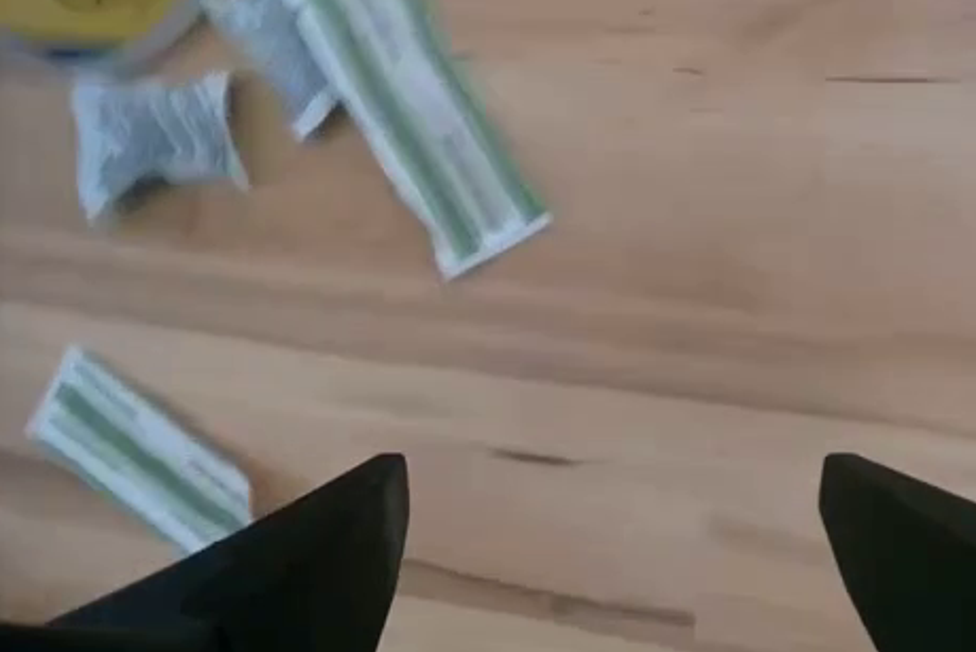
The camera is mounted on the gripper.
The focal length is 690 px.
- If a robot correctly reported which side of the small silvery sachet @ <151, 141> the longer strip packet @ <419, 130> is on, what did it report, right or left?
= right
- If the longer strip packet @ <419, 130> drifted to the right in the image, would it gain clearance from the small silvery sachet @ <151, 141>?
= yes
